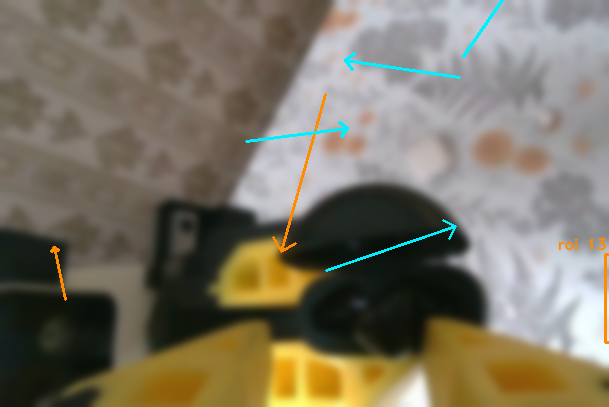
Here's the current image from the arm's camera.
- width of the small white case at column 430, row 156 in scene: 4.6 centimeters
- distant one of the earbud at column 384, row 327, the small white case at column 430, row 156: the small white case
